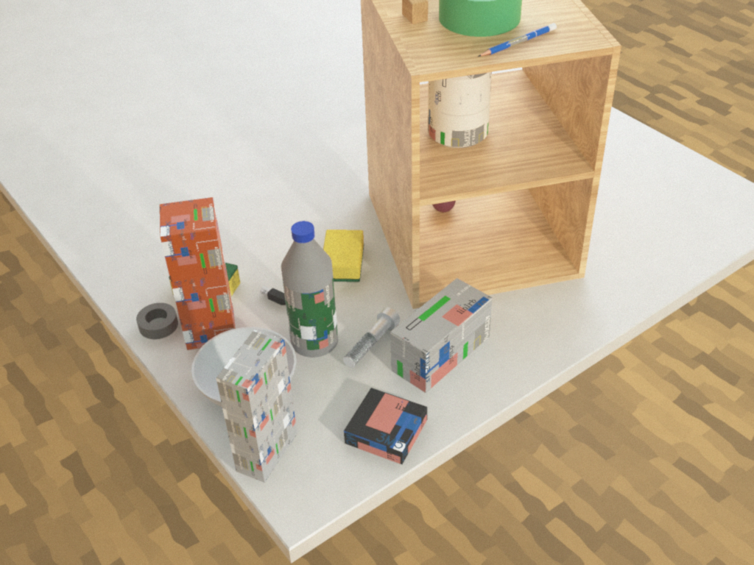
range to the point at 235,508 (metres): 2.08
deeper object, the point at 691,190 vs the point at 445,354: point at 691,190
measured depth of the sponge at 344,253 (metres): 1.43
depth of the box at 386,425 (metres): 1.18
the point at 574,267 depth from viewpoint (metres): 1.42
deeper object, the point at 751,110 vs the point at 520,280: point at 751,110
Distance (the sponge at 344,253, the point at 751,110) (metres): 2.31
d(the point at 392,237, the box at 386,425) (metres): 0.36
